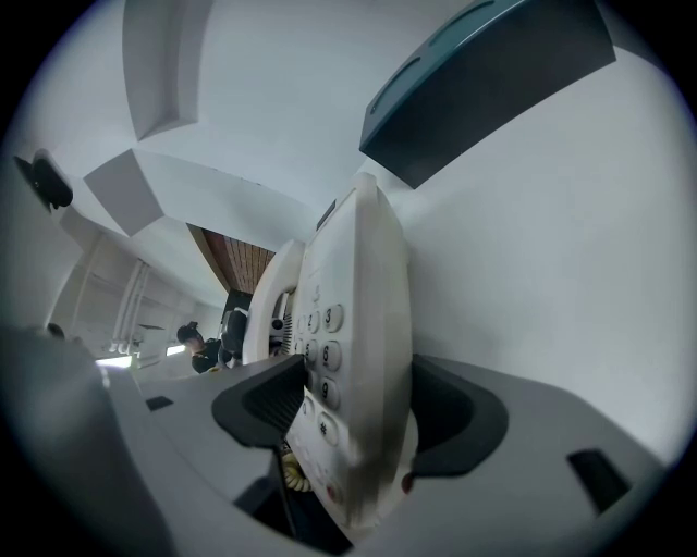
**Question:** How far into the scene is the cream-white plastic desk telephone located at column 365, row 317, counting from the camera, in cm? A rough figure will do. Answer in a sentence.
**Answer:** The cream-white plastic desk telephone located at column 365, row 317 has a depth from the camera of 7 cm.

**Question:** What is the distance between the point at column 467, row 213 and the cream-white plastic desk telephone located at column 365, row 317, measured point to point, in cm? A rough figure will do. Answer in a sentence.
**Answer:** The vector from the point at column 467, row 213 to the cream-white plastic desk telephone located at column 365, row 317 has a length of 10 cm.

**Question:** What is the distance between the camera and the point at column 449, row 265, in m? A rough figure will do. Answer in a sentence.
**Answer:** The point at column 449, row 265 is at a depth of 0.10 m.

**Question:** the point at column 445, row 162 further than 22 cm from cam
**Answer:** No.

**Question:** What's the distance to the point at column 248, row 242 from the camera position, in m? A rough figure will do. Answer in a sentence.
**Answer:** Measured from the camera, the point at column 248, row 242 is 0.66 m away.

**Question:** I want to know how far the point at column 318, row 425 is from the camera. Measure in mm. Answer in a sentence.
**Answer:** The point at column 318, row 425 lies at roughly 69 mm from the camera.

